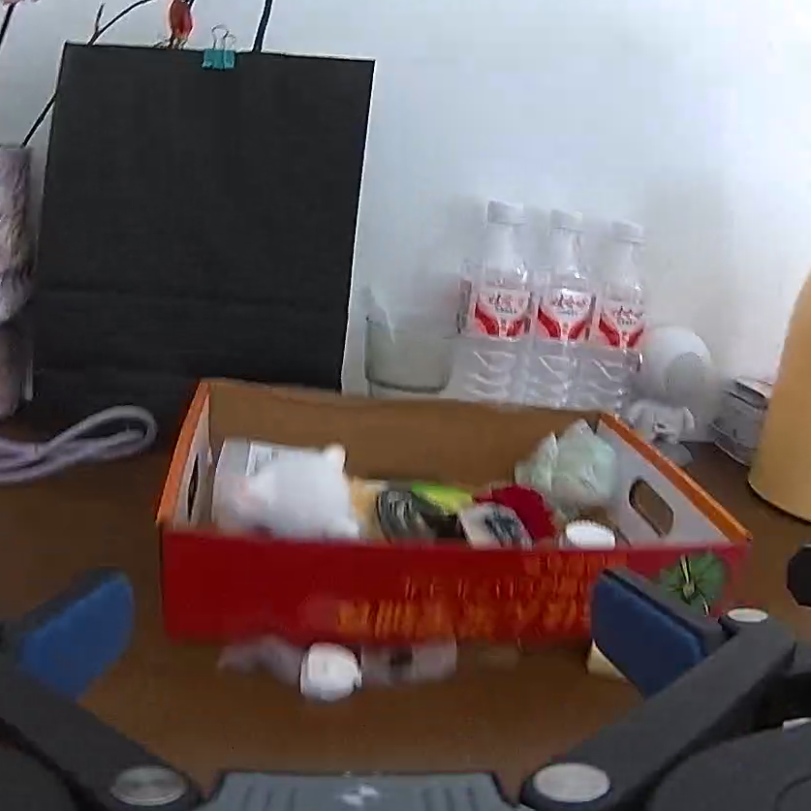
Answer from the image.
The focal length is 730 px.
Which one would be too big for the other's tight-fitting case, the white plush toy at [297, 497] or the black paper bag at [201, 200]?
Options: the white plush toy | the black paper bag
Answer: the black paper bag
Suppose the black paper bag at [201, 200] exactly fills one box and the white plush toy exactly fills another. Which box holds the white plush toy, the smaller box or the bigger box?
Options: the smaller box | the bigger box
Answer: the smaller box
